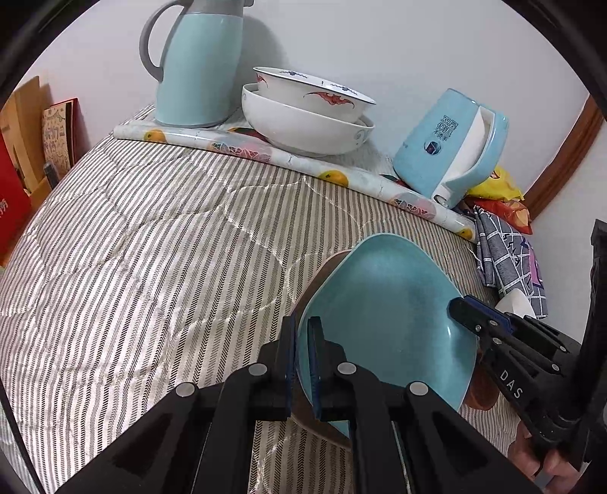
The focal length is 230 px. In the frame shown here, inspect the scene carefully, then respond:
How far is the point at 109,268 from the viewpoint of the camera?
15.0cm

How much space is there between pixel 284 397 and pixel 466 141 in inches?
15.15

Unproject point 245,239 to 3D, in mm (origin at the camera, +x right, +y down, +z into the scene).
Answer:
(-49, -22, 207)

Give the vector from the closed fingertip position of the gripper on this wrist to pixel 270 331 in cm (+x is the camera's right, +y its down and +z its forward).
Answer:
(-2.2, 1.6, 3.9)

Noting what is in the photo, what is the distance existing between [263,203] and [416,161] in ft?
0.866

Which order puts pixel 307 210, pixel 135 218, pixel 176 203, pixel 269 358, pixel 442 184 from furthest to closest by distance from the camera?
pixel 442 184 > pixel 307 210 > pixel 176 203 > pixel 135 218 > pixel 269 358

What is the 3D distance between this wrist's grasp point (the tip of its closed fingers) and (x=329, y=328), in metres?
0.019

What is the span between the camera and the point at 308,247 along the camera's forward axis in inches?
8.79

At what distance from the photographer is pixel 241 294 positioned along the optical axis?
0.585 ft

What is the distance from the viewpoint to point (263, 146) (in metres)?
0.260

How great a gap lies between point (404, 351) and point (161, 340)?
0.174m

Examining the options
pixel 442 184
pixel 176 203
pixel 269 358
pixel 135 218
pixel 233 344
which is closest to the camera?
pixel 269 358

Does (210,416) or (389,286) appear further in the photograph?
(389,286)

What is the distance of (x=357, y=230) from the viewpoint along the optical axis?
25.7 cm

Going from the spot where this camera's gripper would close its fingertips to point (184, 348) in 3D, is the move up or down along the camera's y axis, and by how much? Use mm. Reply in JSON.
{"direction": "down", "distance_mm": 24}

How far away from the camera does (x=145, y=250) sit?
170mm

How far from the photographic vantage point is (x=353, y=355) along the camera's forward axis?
0.136 m

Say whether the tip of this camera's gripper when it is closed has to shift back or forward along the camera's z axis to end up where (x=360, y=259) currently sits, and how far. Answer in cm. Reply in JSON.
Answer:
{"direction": "forward", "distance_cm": 2.3}

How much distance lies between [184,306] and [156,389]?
6.7cm

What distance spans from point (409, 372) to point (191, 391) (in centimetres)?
14.3

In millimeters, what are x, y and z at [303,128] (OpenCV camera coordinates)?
(4, -153, 232)

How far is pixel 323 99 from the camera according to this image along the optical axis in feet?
0.706

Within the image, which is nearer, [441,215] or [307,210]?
[307,210]

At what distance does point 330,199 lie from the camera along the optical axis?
0.274m

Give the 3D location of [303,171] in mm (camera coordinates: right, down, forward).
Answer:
(4, -115, 276)

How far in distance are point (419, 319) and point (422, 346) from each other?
0.021 m

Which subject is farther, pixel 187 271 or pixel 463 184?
pixel 463 184
